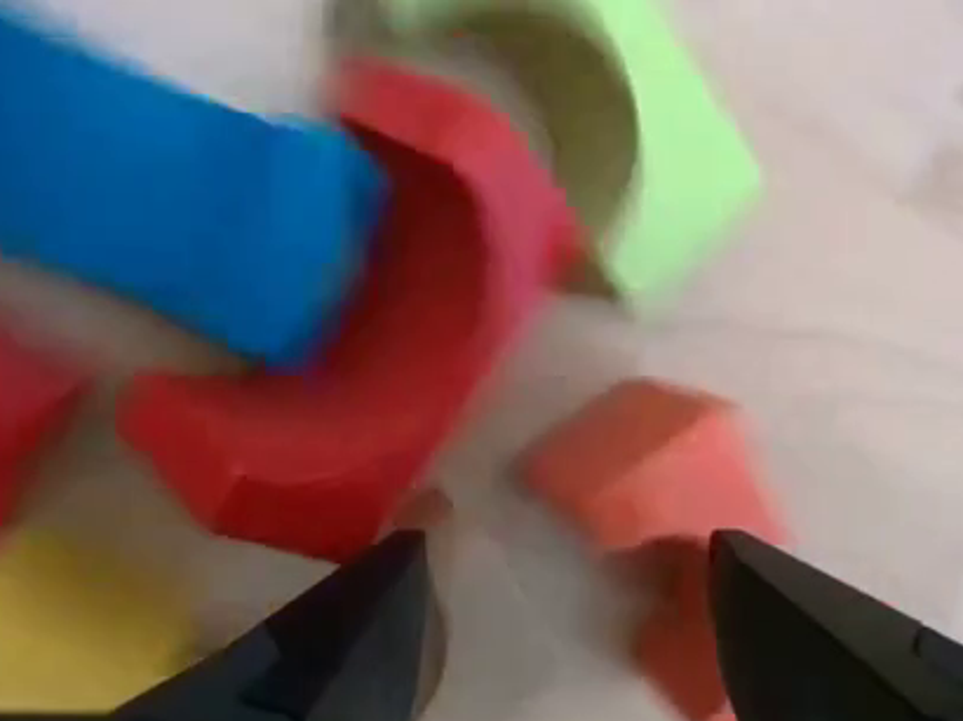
If this image loads line by line from the bottom up, which of the blue bar near (48, 151) or the red arch near (376, 353) appears on screen first?
the red arch

Which side should I shove the small red block near (668, 480) from, left or right, so it slides out of the frame across the closer side edge?
left

Would the blue bar near (48, 151) be right of centre in a horizontally flipped copy of this image?
yes

Suppose the red arch near (376, 353) and the small red block near (668, 480) swapped positions. From the camera's view, which side of the red arch near (376, 353) would the small red block near (668, 480) sit on, right or left?
left

If y increases upward from the bottom of the image, is the y of the red arch near (376, 353) minus the y of the blue bar near (48, 151) positive or negative?
negative

